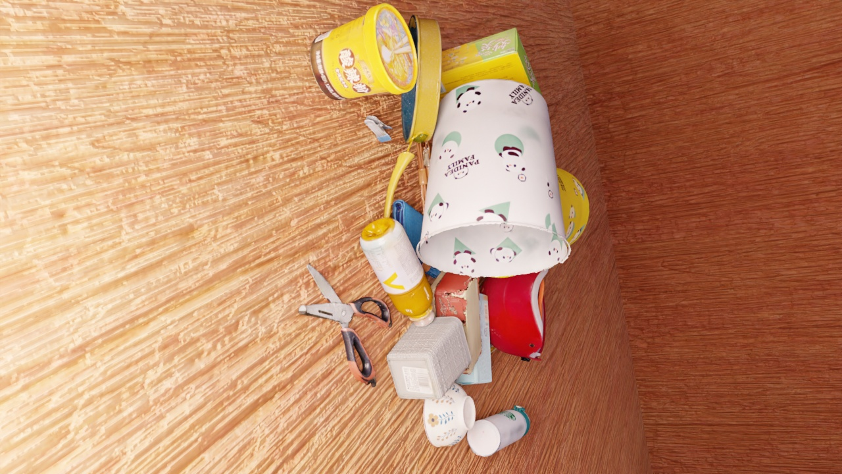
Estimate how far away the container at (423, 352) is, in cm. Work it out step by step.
Opposite edges: (386, 357), (470, 357)
Actual span parallel to the image plane ≈ 13.2 cm
Apparent span = 470 - 386 = 84 px
Focal length ≈ 600 px
Depth = focal length · actual span / apparent span = 600 · 13.2 / 84 = 94.3 cm
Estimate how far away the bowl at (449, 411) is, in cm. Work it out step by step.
Opposite edges: (453, 384), (453, 445)
Actual span parallel to the image plane ≈ 10.5 cm
Apparent span = 445 - 384 = 61 px
Depth = focal length · actual span / apparent span = 600 · 10.5 / 61 = 103.3 cm
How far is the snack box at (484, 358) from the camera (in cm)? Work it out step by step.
Opposite edges: (485, 295), (461, 384)
Actual span parallel to the image plane ≈ 17.8 cm
Apparent span = √((485 - 461)² + (384 - 295)²) = 92 px
Depth = focal length · actual span / apparent span = 600 · 17.8 / 92 = 116.1 cm
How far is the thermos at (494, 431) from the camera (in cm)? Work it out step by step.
Opposite edges: (468, 443), (529, 420)
Actual span parallel to the image plane ≈ 13.4 cm
Apparent span = √((529 - 468)² + (443 - 420)²) = 65 px
Depth = focal length · actual span / apparent span = 600 · 13.4 / 65 = 123.7 cm
